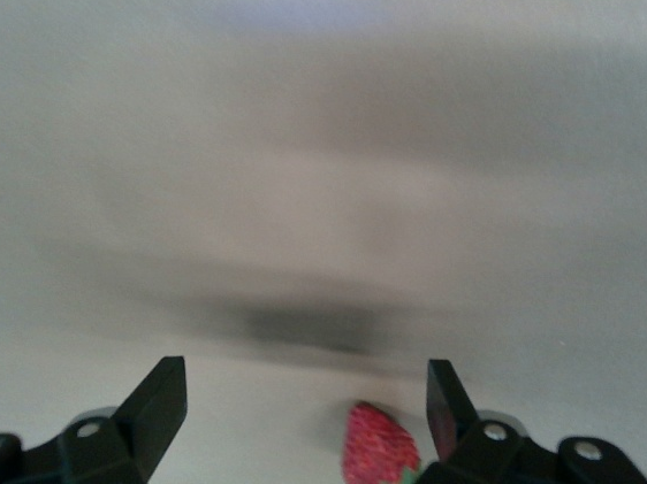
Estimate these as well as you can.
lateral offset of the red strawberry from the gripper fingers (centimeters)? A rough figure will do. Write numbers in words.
three centimetres to the right
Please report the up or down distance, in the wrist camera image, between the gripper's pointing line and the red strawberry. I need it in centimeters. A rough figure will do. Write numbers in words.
four centimetres down
